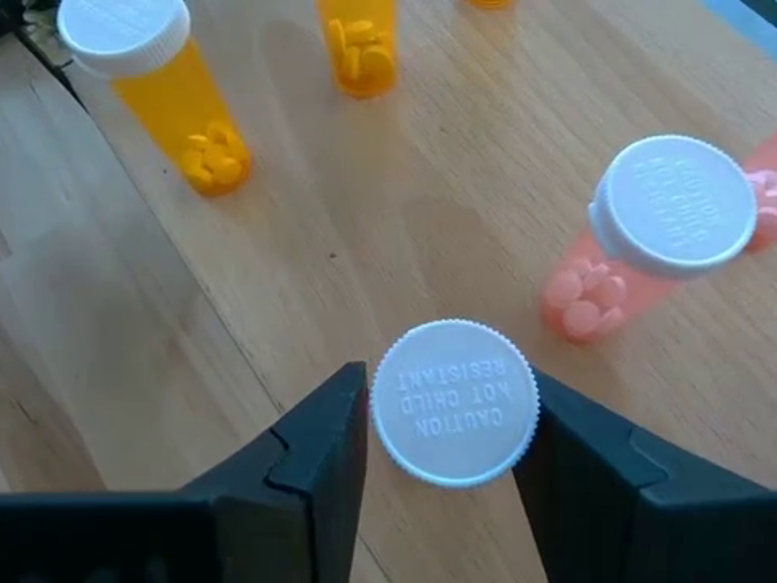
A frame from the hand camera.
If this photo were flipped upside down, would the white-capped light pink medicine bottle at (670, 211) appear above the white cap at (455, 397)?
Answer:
no
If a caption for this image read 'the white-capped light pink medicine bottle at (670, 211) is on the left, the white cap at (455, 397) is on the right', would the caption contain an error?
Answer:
yes
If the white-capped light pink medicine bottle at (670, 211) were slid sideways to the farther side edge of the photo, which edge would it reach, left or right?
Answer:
left
